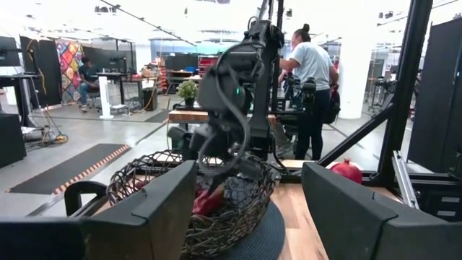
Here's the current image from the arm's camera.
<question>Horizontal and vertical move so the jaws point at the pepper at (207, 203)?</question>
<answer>left by 6.2 centimeters, down by 24.6 centimeters</answer>
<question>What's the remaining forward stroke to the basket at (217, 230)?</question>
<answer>19.0 centimeters</answer>
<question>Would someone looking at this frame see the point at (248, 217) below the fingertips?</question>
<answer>yes</answer>
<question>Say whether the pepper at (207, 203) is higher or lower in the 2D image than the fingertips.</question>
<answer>lower</answer>
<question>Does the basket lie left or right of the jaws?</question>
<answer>left</answer>
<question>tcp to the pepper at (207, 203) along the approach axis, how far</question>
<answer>30.4 centimeters</answer>
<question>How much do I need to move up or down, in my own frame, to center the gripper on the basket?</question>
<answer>down by 21.2 centimeters</answer>
